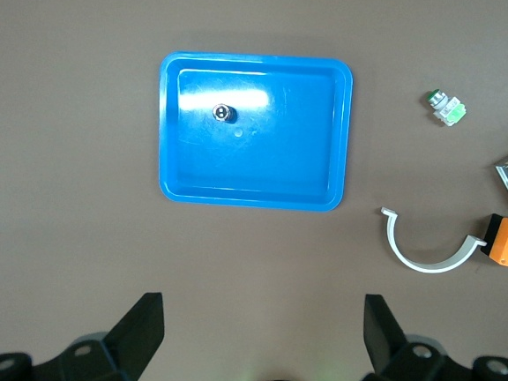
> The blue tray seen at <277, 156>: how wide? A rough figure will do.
I'd put it at 33 cm.
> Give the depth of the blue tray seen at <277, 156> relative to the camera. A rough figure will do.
Roughly 63 cm from the viewpoint.
